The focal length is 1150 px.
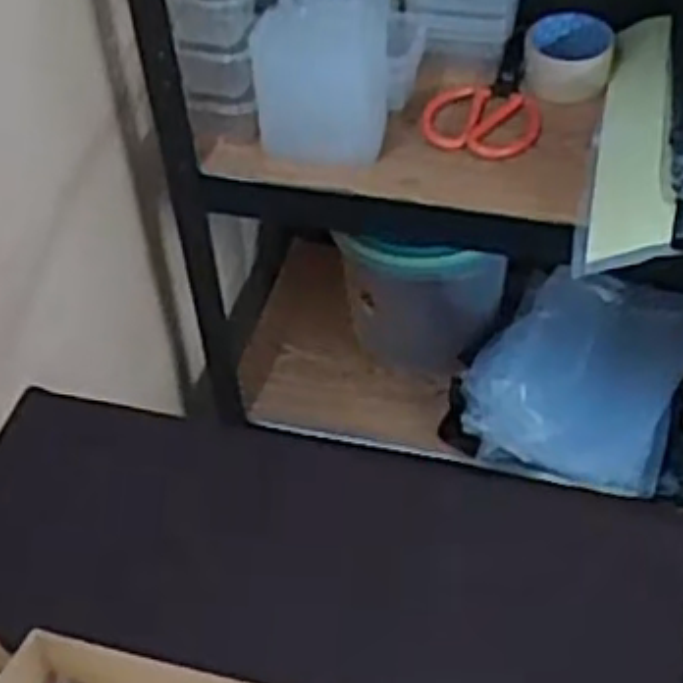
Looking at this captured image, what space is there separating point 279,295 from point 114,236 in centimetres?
31.5

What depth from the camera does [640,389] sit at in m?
1.195

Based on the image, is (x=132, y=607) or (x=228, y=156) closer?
(x=132, y=607)

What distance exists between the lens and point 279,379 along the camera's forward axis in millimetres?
1345

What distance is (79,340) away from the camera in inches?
42.02

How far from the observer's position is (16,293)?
38.87 inches

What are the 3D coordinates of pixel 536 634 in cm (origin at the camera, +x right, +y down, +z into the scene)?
(13.0, 19.4, 77.0)

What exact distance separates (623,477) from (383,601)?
19.02 inches

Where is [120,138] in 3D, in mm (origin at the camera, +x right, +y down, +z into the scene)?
(-204, -188, 1069)

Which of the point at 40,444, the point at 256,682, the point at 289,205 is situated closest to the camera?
the point at 256,682

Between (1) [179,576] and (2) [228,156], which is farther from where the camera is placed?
(2) [228,156]

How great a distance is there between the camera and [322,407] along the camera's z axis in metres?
1.319

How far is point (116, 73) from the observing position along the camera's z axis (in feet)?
3.358

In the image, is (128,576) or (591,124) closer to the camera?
(128,576)

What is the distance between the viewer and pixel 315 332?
135.6cm

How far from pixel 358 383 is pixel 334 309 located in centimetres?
9.8

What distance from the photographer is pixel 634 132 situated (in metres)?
1.020

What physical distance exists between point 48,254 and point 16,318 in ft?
0.219

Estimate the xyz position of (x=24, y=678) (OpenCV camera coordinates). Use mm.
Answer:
(-203, 216, 757)

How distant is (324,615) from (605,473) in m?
0.509

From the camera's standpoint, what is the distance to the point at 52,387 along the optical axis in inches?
39.84

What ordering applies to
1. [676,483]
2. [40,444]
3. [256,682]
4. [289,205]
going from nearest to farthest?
[256,682] < [40,444] < [289,205] < [676,483]

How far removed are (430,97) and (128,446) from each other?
45.9 centimetres
